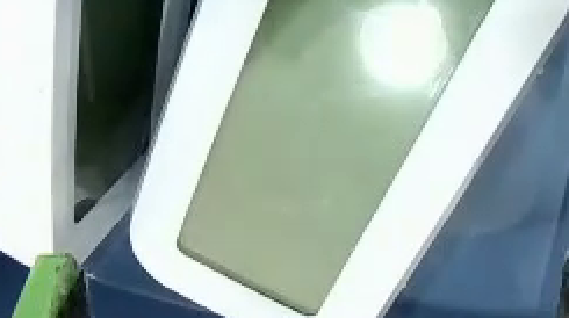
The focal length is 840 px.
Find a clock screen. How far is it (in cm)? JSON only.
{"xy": [349, 87], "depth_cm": 17.8}
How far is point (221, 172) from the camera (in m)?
0.193
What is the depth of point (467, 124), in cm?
17.7
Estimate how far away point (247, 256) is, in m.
0.203
